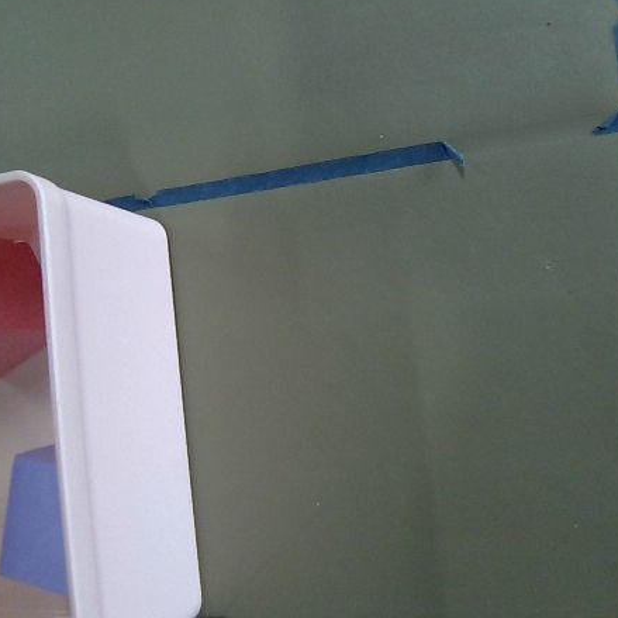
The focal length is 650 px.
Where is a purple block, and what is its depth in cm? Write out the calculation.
Pixel: (34, 534)
Edges: (21, 453), (34, 585)
Apparent size = √((34 − 21)² + (585 − 453)²) = 133 px
Actual size ≈ 6.4 cm
Depth = focal length × actual size ÷ apparent size = 650 × 6.4 ÷ 133 = 31.3 cm
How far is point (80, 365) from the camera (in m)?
0.281
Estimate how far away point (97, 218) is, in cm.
30.6
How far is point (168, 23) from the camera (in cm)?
37.6
